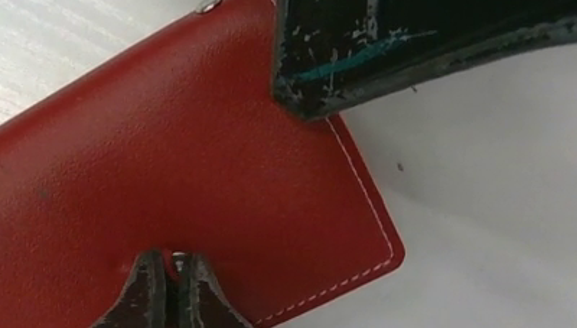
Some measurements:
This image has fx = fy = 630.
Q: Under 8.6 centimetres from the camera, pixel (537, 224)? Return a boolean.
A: False
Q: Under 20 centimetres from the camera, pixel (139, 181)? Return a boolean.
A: True
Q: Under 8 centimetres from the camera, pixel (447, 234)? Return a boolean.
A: False
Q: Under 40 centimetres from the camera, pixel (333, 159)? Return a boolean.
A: True
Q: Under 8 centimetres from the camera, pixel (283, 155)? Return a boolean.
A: False
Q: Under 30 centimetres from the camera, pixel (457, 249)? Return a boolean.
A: True
